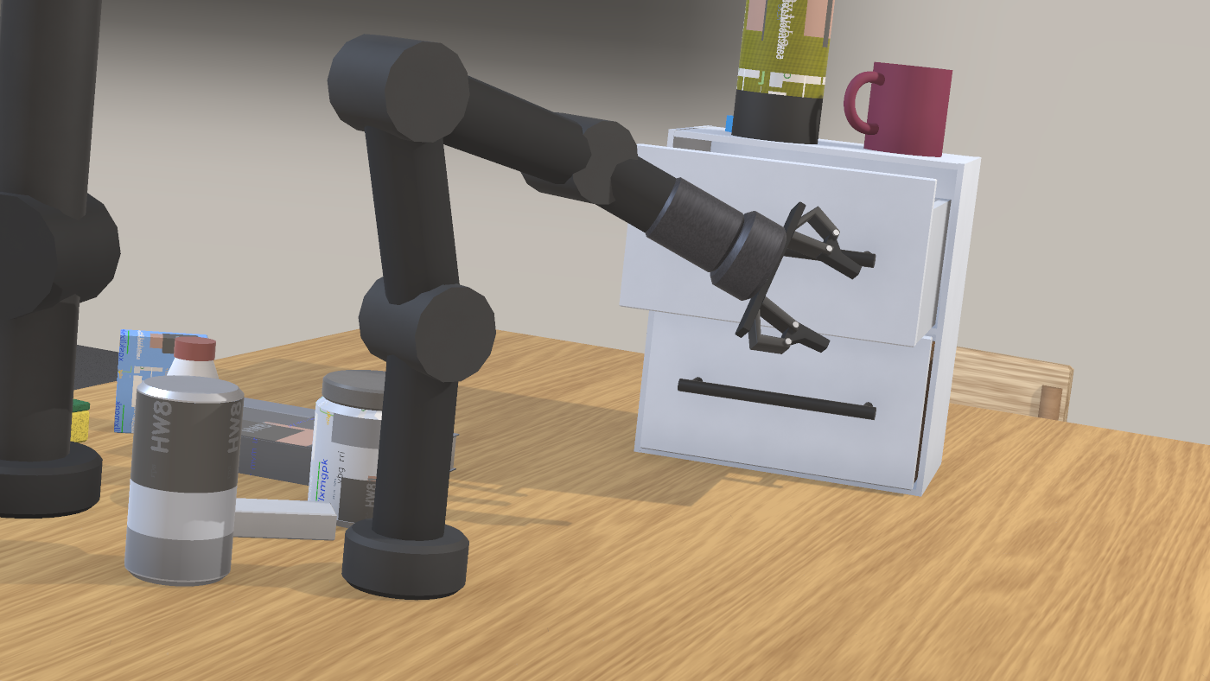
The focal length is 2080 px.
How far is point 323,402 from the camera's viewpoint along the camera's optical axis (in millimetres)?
1477

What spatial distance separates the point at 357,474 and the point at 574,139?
11.03 inches

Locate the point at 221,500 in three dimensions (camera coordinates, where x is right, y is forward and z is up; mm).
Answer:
(-238, 1290, -99)

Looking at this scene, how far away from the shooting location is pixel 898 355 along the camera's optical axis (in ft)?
5.758

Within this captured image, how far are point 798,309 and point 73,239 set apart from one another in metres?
0.567

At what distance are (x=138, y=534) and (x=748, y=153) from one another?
0.832 meters

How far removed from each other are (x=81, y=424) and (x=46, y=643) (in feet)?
1.674

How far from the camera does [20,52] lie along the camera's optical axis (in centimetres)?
137.7

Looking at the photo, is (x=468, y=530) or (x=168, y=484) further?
(x=468, y=530)

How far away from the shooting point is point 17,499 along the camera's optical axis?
140.0 centimetres

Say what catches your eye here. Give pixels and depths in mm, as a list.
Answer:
- block (284, 519): 1421 mm

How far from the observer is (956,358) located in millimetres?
2839

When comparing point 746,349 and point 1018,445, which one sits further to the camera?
point 1018,445

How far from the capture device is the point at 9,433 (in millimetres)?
1414

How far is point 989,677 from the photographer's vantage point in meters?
1.276

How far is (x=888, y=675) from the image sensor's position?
49.54 inches

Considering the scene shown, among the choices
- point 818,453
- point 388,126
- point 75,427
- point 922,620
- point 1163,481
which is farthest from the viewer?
point 1163,481

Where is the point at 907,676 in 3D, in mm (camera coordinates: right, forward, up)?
(184, 1261, -204)
